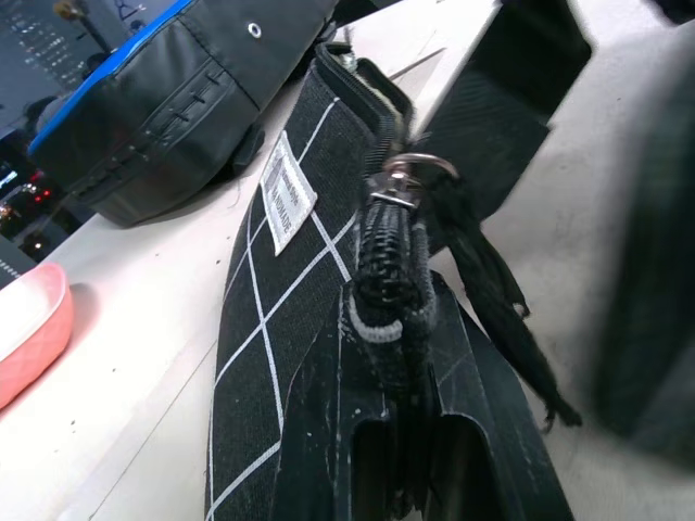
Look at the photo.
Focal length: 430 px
Q1. Estimate depth: the black zipper at pixel (x=383, y=262). Use metres. Reply in plain English.
A1. About 0.065 m.

Q2. Estimate depth: the small white label at pixel (x=286, y=193). Use metres. Reply in plain English.
A2. About 0.156 m.

Q3. Estimate depth: the spot at (x=621, y=137). Use metres. Reply in plain English.
A3. About 0.172 m.

Q4. Estimate depth: the silvery metal slider at pixel (x=399, y=179). Use metres. Reply in plain English.
A4. About 0.083 m.

Q5. Estimate depth: the spot at (x=300, y=403). Use metres. Reply in plain English.
A5. About 0.065 m.

Q6. Estimate depth: the spot at (x=425, y=36). Use metres. Reply in plain English.
A6. About 0.410 m.

Q7. How much further from the lens than the spot at (x=65, y=369) is the spot at (x=403, y=73)? Use metres. Reply in plain English.
A7. Roughly 0.094 m farther from the camera.

